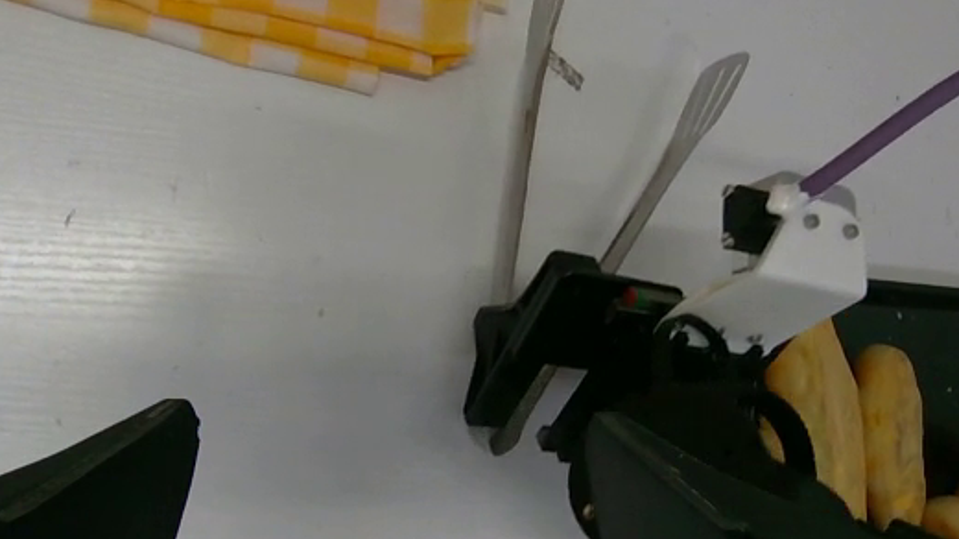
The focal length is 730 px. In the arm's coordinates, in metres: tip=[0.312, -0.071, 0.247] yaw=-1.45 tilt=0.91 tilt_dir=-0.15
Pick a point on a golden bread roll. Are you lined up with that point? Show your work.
Golden bread roll: pixel (889, 395)
Spot straight below the gripper: (259, 361)
Gap right in the image ≈ 0.389 m
Gap up in the image ≈ -0.022 m
Image right, in the arm's axes = (cos(yaw), sin(yaw)) = (cos(-1.45), sin(-1.45)) = (0.121, -0.993)
Image up, in the arm's axes = (-sin(yaw), cos(yaw)) = (0.993, 0.121)
Move = gap right * image right + gap up * image up = 0.389 * (0.121, -0.993) + (-0.022) * (0.993, 0.121) = (0.025, -0.389) m
New position = tip + move = (0.312, -0.071) + (0.025, -0.389) = (0.337, -0.460) m
Distance to move = sqrt(0.025^2 + (-0.389)^2) = 0.390 m
Lined up (within 0.02 m)? 0.390 >= 0.02, so no
